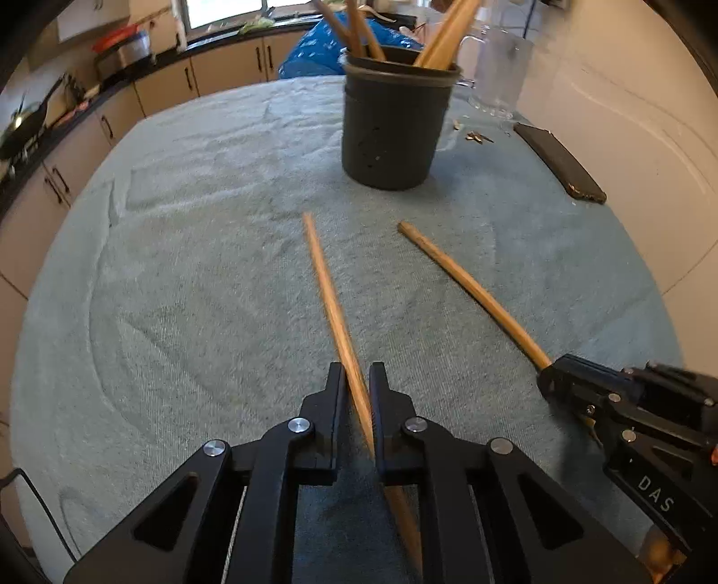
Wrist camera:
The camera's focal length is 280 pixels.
How far apart are pixel x=282, y=107 and pixel x=337, y=252 in real space, point to point? Report lengths in cm. Reply in plain English.
The distance of pixel x=282, y=107 from pixel x=337, y=252 is about 25.8 cm.
How far away from the viewer does pixel x=314, y=268 sit? Report lengths in cm. Reply in plain English.
Looking through the camera, pixel x=314, y=268 is about 16.0 cm away.
I'd like the distance from the camera to pixel x=337, y=252. Report lengths in cm. Reply in plain English.
From the viewpoint of this photo, pixel x=337, y=252 is 16.6 cm away.
Camera distance of pixel x=373, y=378? Report lengths in cm. Reply in plain English.
Pixel x=373, y=378 lies at roughly 11.0 cm from the camera.
which of pixel x=282, y=107 and pixel x=531, y=193 does the camera see from farther away
Reply in plain English.
Between pixel x=282, y=107 and pixel x=531, y=193, the more distant from the lens is pixel x=282, y=107.
Estimate how far from the lens pixel x=535, y=372 is. Report lengths in cm. Reply in plain English.
From where the picture was taken, pixel x=535, y=372 is about 13.2 cm away.
Guess how far pixel x=324, y=300 is from the lens. Report lengths in cm. Reply in plain English.
The distance between the camera and pixel x=324, y=300 comes out to 14.8 cm.
